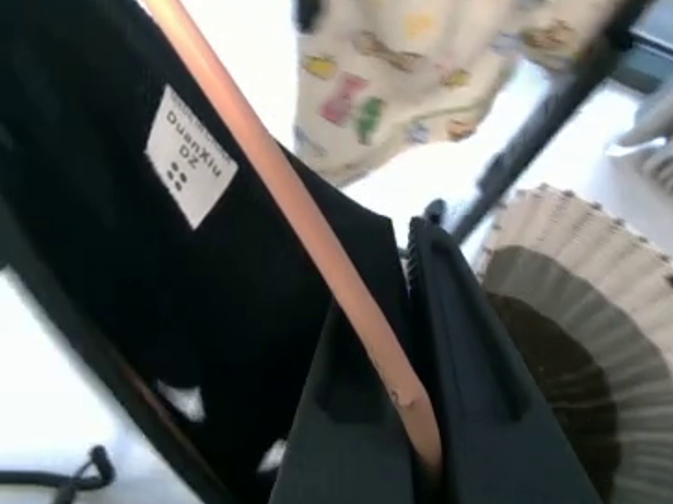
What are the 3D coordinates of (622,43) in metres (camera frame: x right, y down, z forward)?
(0.224, -0.163, 0.463)

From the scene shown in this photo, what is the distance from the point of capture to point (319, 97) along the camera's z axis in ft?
1.43

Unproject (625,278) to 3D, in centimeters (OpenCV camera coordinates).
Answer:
(38.5, 3.6, 79.0)

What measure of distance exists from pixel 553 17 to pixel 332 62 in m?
0.21

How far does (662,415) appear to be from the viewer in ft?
2.75

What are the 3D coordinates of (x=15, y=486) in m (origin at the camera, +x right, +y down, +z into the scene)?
(-0.503, 0.368, 0.941)

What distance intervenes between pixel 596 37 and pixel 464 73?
10.9cm

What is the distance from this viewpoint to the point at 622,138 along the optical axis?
1.30m

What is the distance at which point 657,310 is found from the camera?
78.1cm

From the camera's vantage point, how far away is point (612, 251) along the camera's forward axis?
0.78 metres

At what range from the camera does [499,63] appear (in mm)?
536

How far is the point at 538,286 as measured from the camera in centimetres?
92.5

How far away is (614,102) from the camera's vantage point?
4.397 ft

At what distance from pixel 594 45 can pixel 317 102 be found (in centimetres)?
23.9

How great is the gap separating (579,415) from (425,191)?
507mm

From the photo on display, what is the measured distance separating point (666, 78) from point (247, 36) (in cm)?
92.4

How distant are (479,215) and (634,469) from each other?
46.7 cm

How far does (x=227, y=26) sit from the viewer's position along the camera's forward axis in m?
1.27
